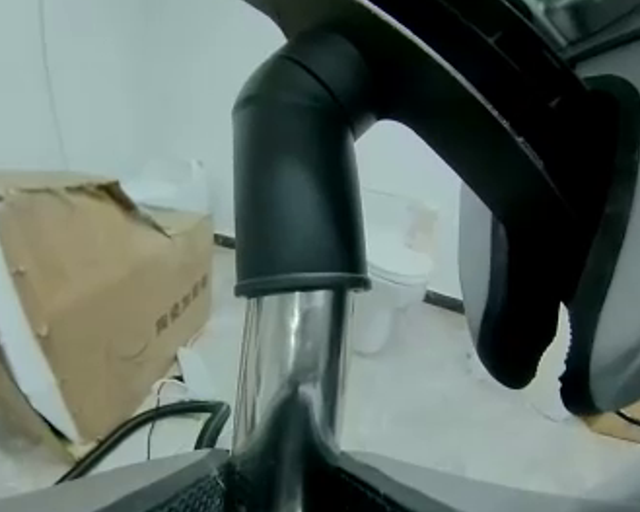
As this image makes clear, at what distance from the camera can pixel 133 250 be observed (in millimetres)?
611

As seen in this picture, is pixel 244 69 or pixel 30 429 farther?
pixel 244 69

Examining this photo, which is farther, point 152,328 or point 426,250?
point 426,250

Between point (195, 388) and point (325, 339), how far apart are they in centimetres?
88.2

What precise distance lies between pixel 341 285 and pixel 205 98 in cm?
190.8

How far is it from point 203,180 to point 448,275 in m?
1.565

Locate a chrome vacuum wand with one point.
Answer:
[284,396]

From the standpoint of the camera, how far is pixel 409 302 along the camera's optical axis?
1.028 m

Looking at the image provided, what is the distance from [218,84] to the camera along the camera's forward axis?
1.575m

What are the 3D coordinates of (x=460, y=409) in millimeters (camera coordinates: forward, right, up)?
(1013, 566, -577)

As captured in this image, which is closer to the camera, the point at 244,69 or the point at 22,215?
the point at 22,215

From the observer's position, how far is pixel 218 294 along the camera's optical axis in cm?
137.1

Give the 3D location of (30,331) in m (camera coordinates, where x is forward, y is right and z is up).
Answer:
(0.353, -0.501, -0.114)

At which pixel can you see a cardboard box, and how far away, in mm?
(65, 298), 412 mm

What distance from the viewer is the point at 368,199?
1425mm

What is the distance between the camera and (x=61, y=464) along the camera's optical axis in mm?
446

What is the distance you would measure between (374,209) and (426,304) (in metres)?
0.724

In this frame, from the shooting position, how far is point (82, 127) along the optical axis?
129.5 cm

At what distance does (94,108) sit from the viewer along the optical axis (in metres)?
1.327
